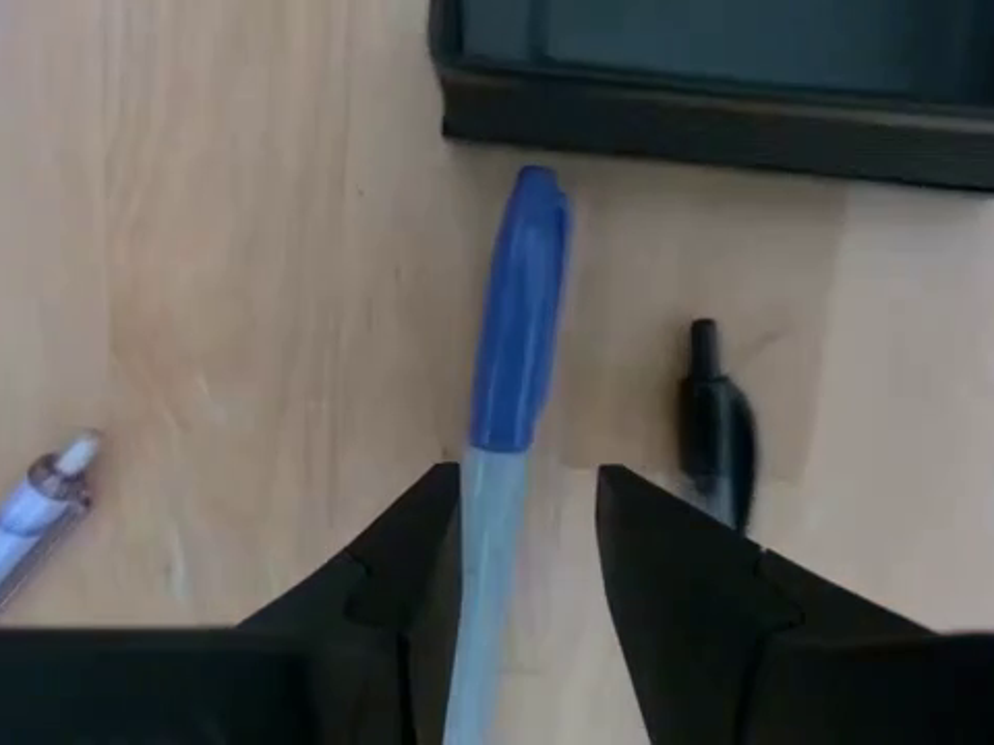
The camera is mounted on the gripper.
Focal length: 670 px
How far the fingers are from the thin black pen (meters)? Round it. Use a full sentence.
Answer:
The Euclidean distance from the gripper fingertips to the thin black pen is 0.04 m.
